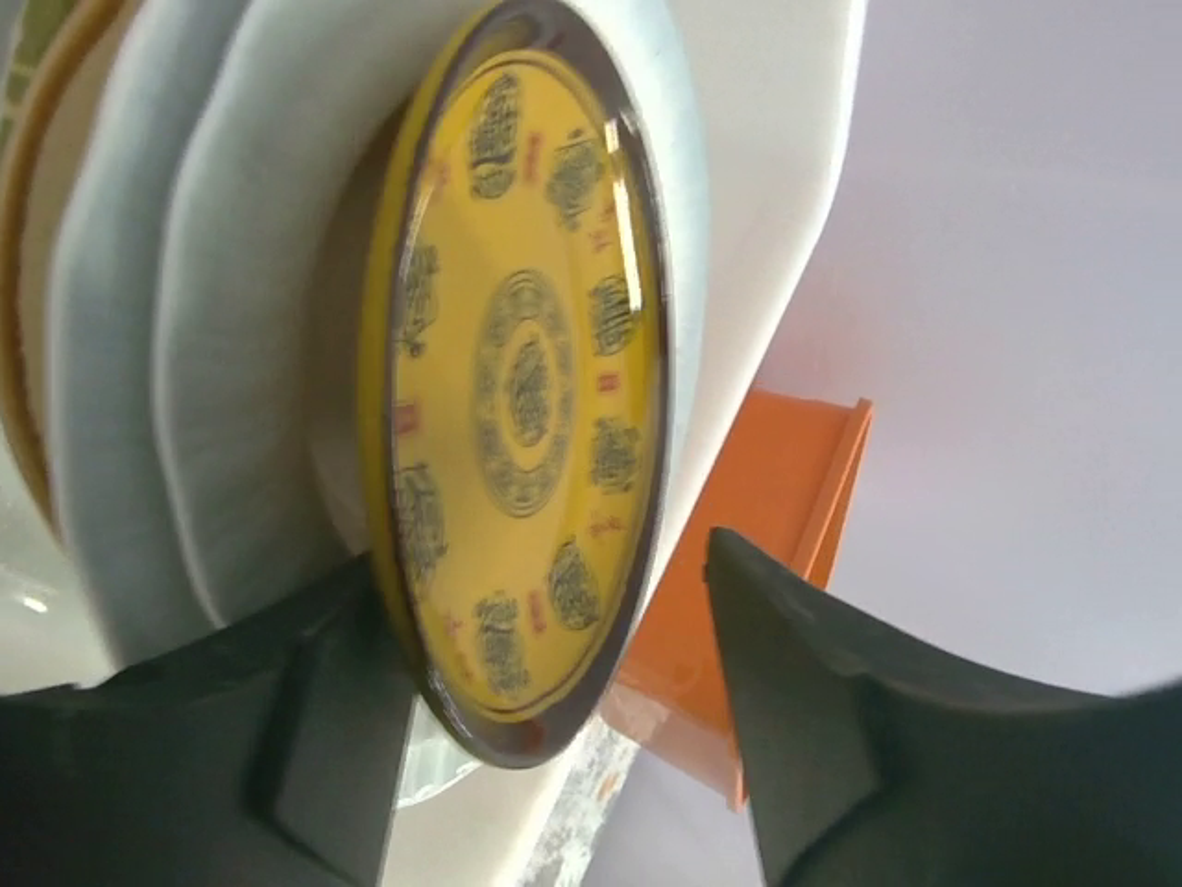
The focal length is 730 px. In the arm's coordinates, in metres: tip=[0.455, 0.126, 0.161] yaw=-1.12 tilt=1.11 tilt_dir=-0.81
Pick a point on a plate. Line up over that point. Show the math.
Plate: pixel (104, 466)
Going straight down, the gripper lands at: (471, 503)
Offset right in the image ~ -0.063 m
Offset up in the image ~ 0.047 m
Image right, in the arm's axes = (cos(yaw), sin(yaw)) = (cos(-1.12), sin(-1.12)) = (0.436, -0.900)
Image up, in the arm's axes = (-sin(yaw), cos(yaw)) = (0.900, 0.436)
Move = offset right * image right + offset up * image up = -0.063 * (0.436, -0.900) + 0.047 * (0.900, 0.436) = (0.015, 0.077) m
Target = tip + move = (0.455, 0.126) + (0.015, 0.077) = (0.470, 0.203) m
Distance to move = sqrt(0.015**2 + 0.077**2) = 0.078 m
Lined up before moving (within 0.02 m)? 0.078 >= 0.02, so no
